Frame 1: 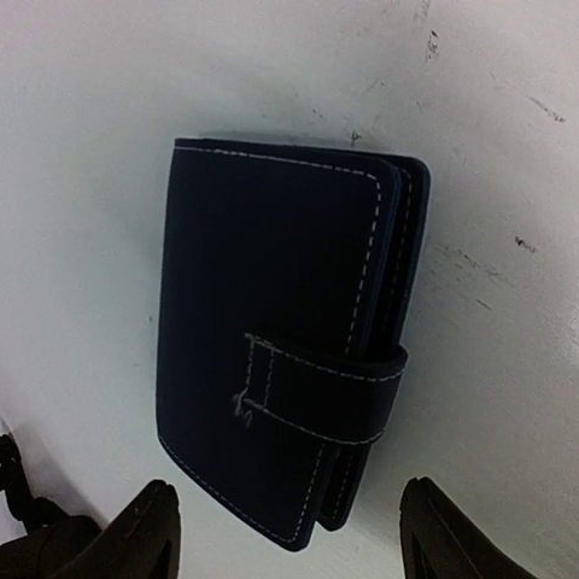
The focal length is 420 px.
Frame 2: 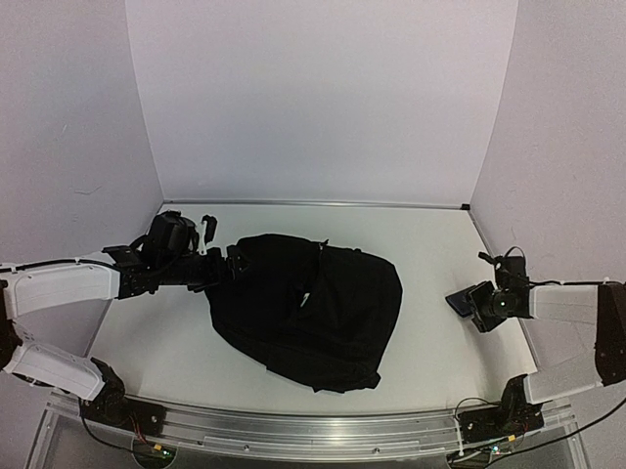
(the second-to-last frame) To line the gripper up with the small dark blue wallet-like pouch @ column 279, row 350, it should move 0.2 in left and 1.3 in up.
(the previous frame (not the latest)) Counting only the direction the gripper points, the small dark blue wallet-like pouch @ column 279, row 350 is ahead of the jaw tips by 0.6 in.
